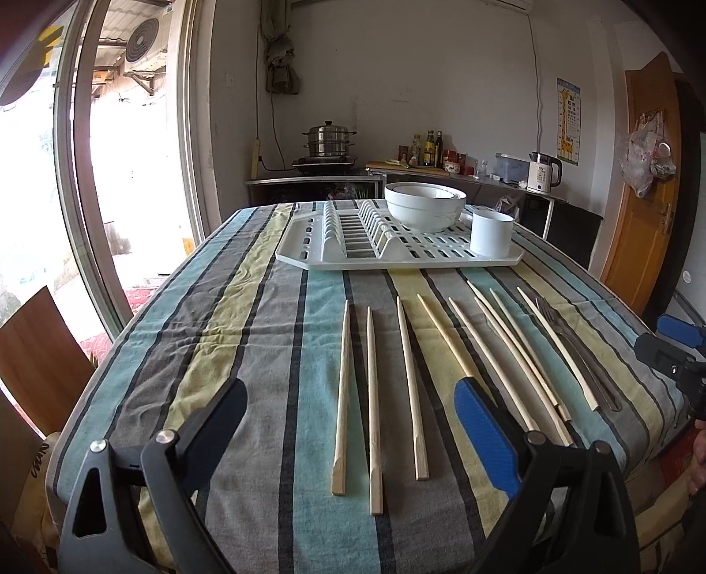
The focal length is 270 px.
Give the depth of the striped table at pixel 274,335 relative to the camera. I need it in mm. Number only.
242
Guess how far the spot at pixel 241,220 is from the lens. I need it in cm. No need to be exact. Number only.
58
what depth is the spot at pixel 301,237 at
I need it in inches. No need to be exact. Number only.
17
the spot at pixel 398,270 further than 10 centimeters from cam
Yes.
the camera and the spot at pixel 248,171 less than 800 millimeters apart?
No.
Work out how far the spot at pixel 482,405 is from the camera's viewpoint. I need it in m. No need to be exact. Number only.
0.08
